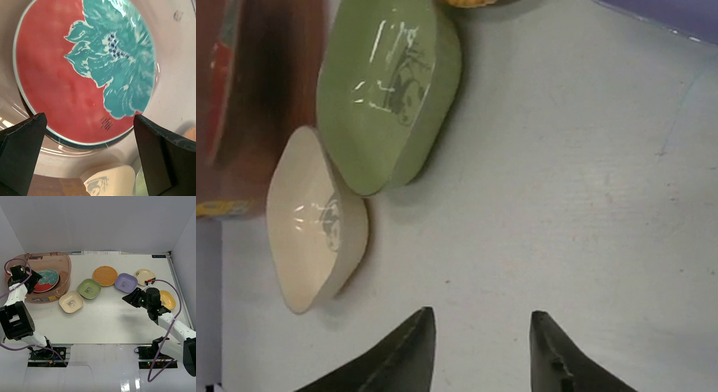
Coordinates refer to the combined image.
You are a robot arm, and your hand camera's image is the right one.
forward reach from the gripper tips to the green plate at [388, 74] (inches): 11
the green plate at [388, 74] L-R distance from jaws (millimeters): 84 left
